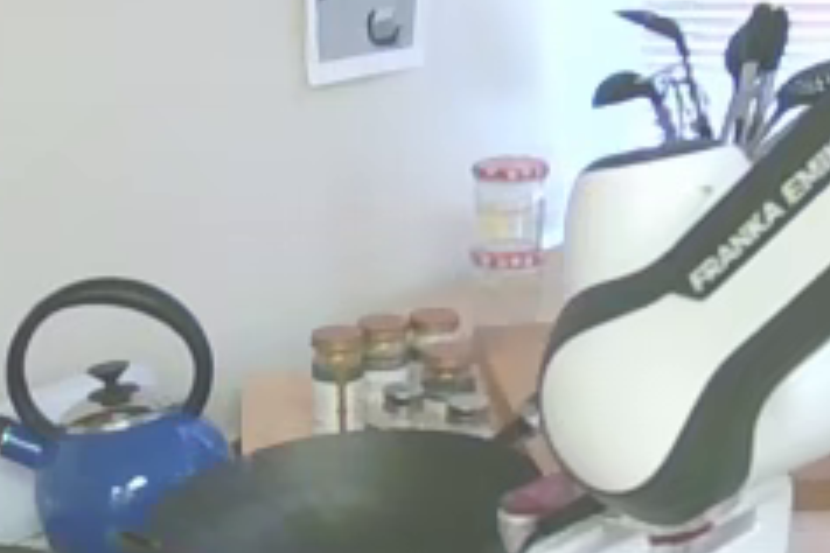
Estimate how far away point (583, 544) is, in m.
0.661
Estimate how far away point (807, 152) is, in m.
0.450
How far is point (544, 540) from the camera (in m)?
0.648
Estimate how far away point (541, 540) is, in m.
0.647
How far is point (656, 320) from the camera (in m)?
0.507
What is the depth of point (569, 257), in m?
0.645
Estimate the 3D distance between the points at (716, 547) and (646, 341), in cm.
24.7
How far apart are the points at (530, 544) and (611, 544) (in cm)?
4.2
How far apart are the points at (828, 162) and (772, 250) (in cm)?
3.4
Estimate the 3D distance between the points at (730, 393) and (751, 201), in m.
0.068
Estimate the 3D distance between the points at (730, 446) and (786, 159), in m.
0.106
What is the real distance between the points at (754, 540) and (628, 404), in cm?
26.3
